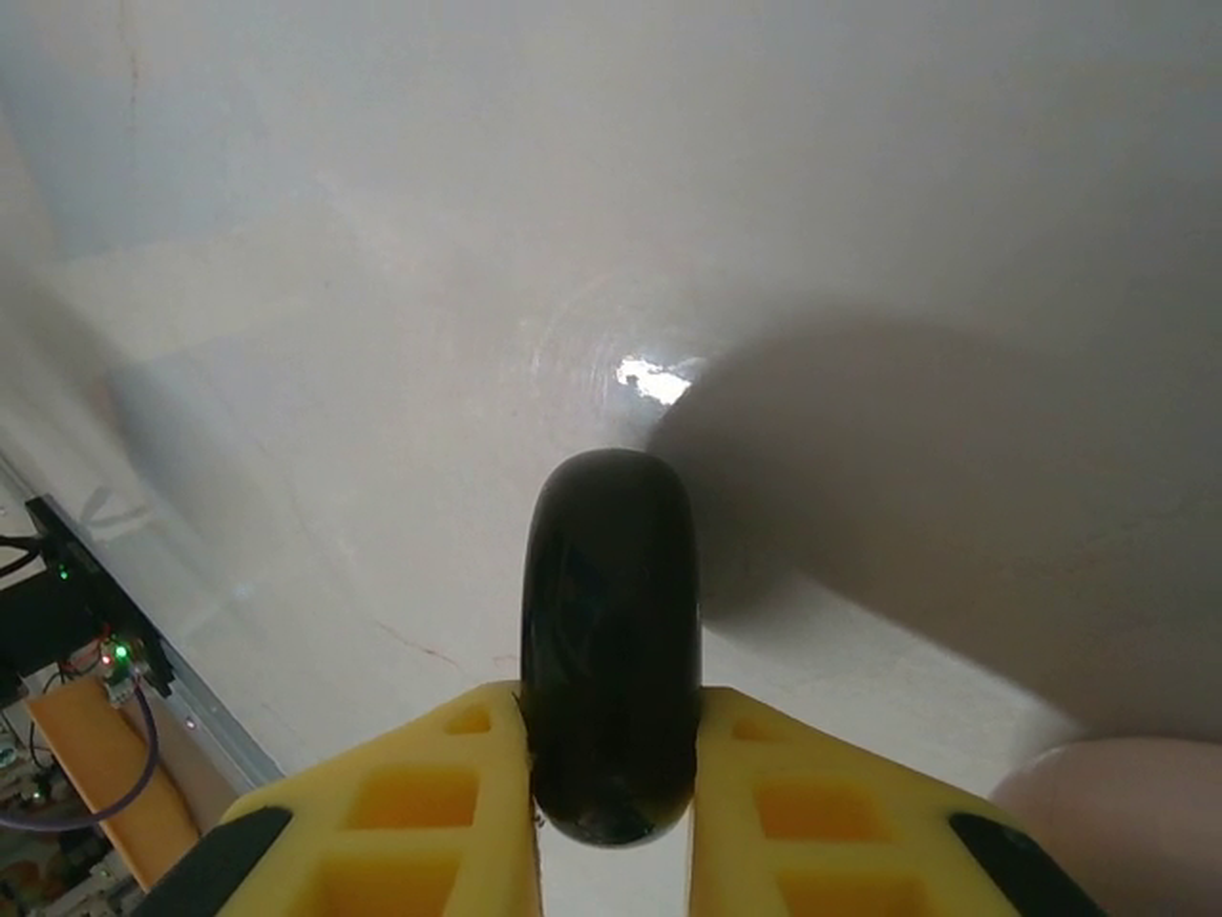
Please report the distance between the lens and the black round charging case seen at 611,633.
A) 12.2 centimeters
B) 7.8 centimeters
B)
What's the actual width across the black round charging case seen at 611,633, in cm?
2.0 centimeters
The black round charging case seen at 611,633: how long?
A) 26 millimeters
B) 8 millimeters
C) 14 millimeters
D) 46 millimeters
D)
